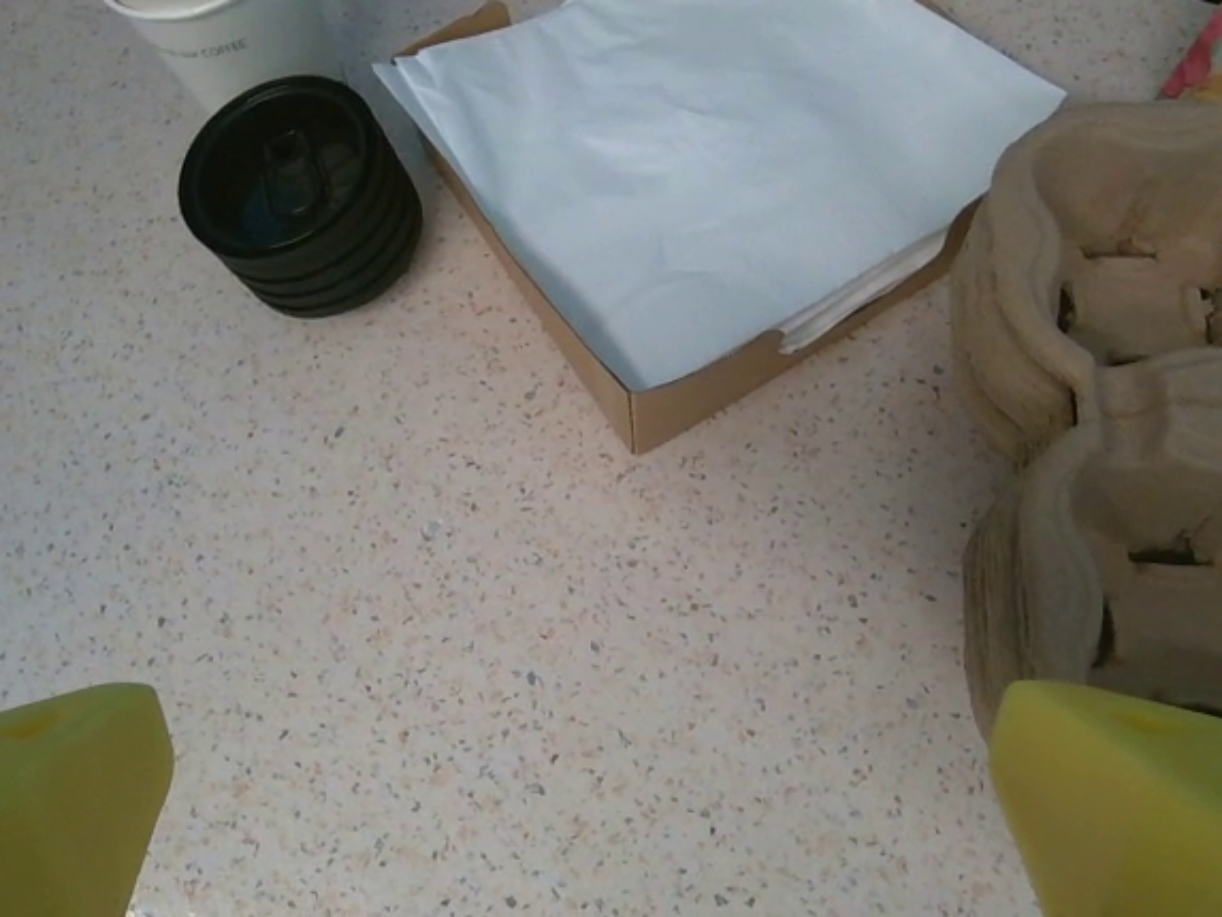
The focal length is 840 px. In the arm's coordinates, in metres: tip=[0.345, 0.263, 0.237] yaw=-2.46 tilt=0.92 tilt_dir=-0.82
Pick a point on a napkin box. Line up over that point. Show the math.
Napkin box: pixel (719, 129)
Going straight down, the gripper lands at: (638, 792)
Gap right in the picture ≈ 0.048 m
Gap up in the picture ≈ 0.258 m
Picture right, in the arm's axes = (cos(yaw), sin(yaw)) = (cos(-2.46), sin(-2.46)) = (-0.777, -0.630)
Picture up, in the arm's axes = (-sin(yaw), cos(yaw)) = (0.630, -0.777)
Move = gap right × picture right + gap up × picture up = 0.048 × (-0.777, -0.630) + 0.258 × (0.630, -0.777) = (0.125, -0.231) m
New position = tip + move = (0.345, 0.263) + (0.125, -0.231) = (0.470, 0.032) m
Distance to move = √(0.125² + (-0.231)²) = 0.263 m
Already lined up (within 0.02 m)? 0.263 ≥ 0.02, so no
